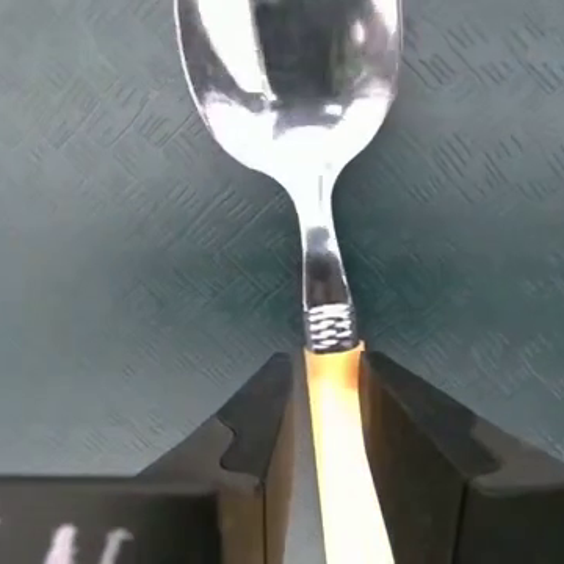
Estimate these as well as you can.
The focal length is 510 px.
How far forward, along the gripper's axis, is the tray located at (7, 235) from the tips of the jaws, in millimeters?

Approximately 12 millimeters.

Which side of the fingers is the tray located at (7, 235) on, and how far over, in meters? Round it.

0.07 meters to the left.

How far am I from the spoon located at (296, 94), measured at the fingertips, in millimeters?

Approximately 56 millimeters.

